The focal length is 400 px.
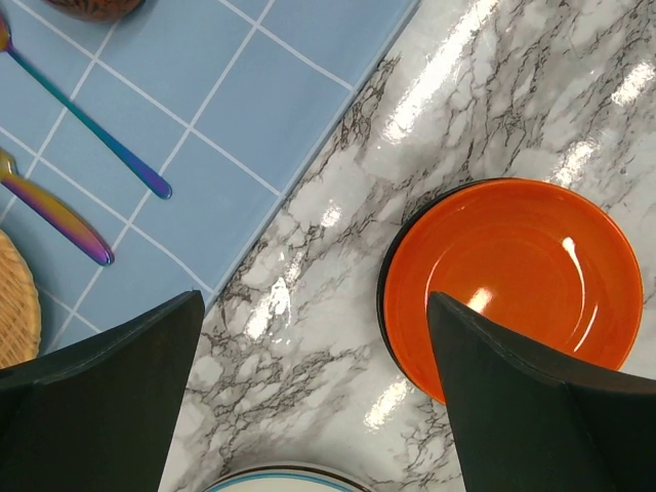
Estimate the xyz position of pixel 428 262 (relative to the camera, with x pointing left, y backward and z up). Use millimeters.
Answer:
(-62, -252, -8)

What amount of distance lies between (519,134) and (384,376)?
187 mm

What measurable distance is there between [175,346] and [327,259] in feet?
0.534

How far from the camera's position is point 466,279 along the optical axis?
0.843 feet

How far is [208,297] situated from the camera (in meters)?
0.281

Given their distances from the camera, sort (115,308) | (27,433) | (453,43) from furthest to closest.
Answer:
(115,308), (453,43), (27,433)

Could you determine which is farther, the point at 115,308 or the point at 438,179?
the point at 115,308

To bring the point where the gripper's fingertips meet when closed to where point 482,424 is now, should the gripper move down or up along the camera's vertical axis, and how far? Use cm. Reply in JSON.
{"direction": "down", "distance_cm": 2.4}

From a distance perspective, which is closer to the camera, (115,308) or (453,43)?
(453,43)

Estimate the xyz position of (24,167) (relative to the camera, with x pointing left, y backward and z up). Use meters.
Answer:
(0.224, -0.290, 0.061)

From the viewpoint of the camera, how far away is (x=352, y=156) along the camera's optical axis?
27.1 centimetres

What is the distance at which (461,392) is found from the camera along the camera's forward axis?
0.112 metres

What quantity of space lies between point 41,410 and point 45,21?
0.319 metres

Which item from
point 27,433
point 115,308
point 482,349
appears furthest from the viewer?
point 115,308

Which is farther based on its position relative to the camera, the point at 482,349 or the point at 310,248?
the point at 310,248

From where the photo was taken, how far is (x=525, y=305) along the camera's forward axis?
0.842 feet

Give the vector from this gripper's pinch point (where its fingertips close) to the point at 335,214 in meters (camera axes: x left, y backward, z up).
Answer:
(-0.010, -0.127, 0.044)

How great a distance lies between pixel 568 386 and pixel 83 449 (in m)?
0.091

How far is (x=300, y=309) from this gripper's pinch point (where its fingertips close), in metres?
0.139

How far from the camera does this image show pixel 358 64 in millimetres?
258

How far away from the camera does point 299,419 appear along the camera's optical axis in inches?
11.57

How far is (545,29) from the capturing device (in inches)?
9.95

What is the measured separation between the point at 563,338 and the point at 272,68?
0.259 m

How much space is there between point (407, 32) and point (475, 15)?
0.044m

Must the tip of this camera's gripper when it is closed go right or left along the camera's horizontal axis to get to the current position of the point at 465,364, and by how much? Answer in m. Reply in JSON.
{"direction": "right", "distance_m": 0.043}

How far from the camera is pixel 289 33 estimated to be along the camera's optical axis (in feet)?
0.867

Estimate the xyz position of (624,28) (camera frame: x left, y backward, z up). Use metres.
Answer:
(-0.184, -0.249, 0.139)
